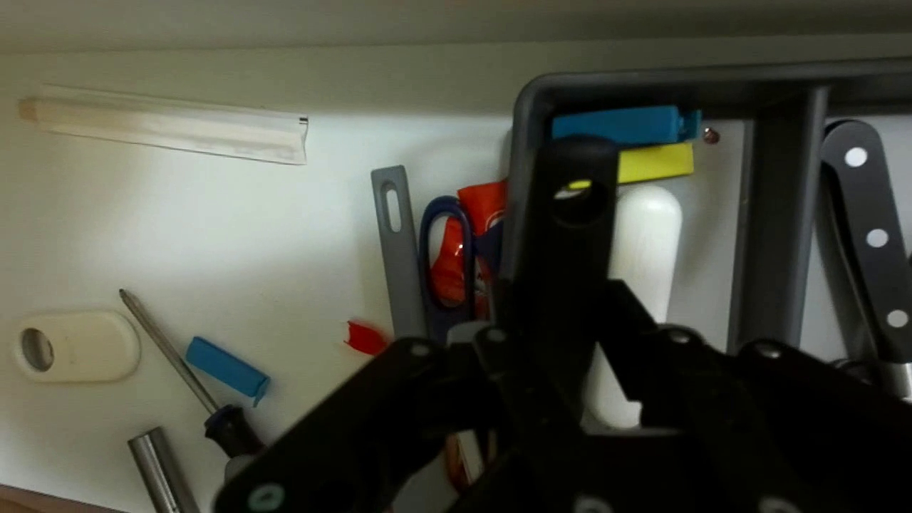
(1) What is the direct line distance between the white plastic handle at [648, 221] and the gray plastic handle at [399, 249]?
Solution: 12.6 cm
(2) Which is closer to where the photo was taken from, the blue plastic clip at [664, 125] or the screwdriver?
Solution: the blue plastic clip
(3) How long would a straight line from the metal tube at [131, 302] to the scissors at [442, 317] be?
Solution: 21.4 cm
